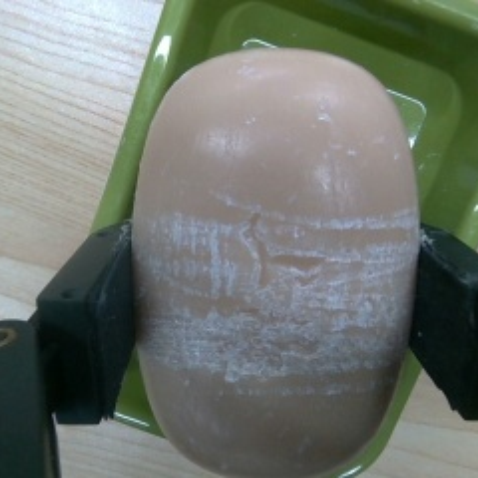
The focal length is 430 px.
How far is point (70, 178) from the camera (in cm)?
14.4
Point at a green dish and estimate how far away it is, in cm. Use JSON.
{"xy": [449, 54], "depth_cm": 11.6}
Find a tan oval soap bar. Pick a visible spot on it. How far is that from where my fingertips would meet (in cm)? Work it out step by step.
Where the fingertips would meet: pixel (276, 263), depth ≈ 11.2 cm
Tan oval soap bar: pixel (275, 234), depth ≈ 6.7 cm
Forward = object depth - fingertip depth = 6.7 - 11.2 = -4.5 cm
Right of the fingertips ≈ -0.4 cm
Down from the fingertips ≈ -0.7 cm
Distance = sqrt(forward^2 + right^2 + down^2) = sqrt((-4.5)^2 + (-0.4)^2 + (-0.7)^2) = 4.6 cm
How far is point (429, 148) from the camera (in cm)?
12.9
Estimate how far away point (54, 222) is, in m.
0.15
